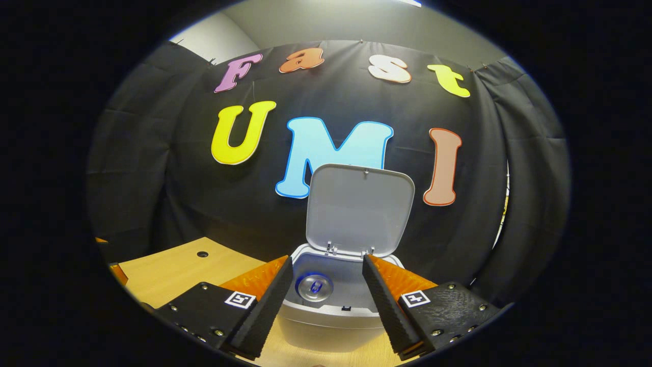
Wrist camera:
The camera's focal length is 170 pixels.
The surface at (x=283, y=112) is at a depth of fifty-two centimetres.
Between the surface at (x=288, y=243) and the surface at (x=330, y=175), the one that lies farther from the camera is the surface at (x=288, y=243).
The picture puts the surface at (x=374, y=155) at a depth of forty-five centimetres.
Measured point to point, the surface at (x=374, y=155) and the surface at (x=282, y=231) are forty-two centimetres apart.
